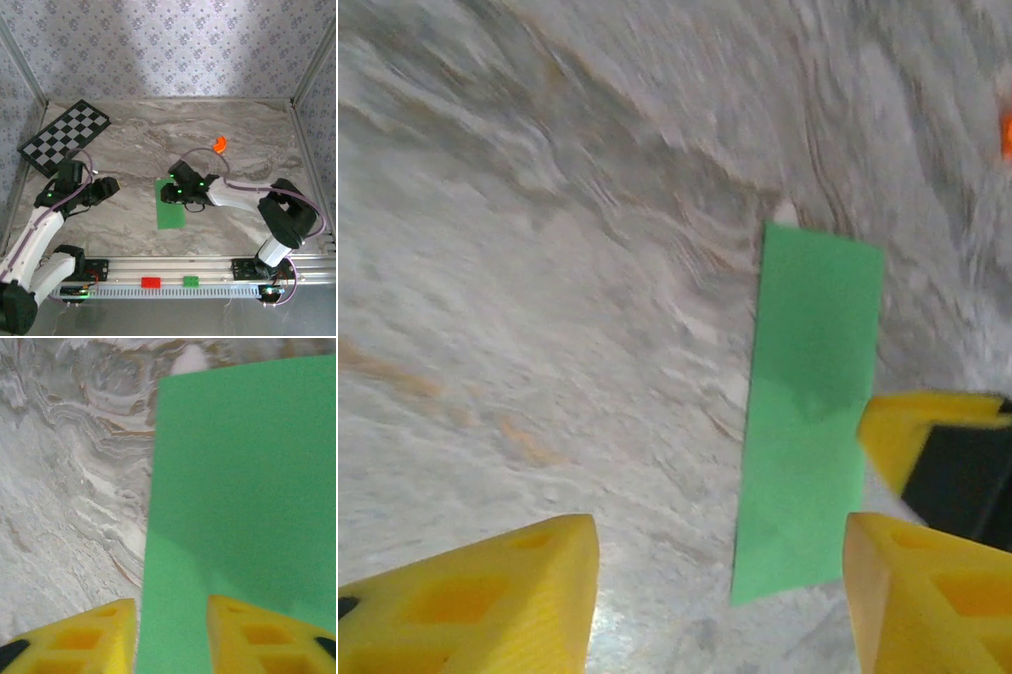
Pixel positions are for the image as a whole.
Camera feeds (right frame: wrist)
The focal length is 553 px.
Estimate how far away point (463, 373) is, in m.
0.189
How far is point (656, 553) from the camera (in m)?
0.248
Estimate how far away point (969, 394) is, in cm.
27.4
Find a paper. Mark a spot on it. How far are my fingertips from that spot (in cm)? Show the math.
Where the fingertips would meet: at (718, 545), depth ≈ 9.3 cm
Paper: at (810, 408), depth ≈ 30.9 cm
Ahead = object depth - fingertip depth = 30.9 - 9.3 = 21.6 cm
Right of the fingertips ≈ 5.4 cm
Down from the fingertips ≈ 0.4 cm
Straight-line distance = sqrt(ahead^2 + right^2 + down^2) = sqrt(21.6^2 + 5.4^2 + 0.4^2) = 22.3 cm
